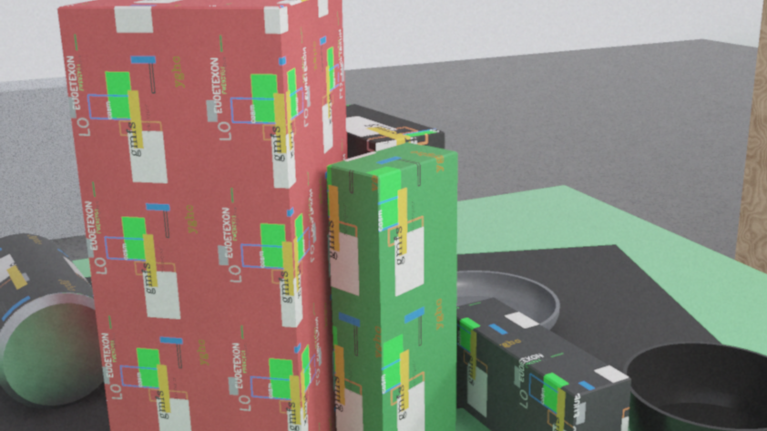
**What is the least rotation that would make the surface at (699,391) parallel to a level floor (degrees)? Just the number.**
68

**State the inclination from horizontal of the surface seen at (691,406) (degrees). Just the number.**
1

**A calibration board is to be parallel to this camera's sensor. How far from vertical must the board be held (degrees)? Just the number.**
18

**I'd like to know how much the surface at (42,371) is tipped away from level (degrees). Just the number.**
90

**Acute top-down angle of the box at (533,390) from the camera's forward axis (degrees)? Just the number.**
28

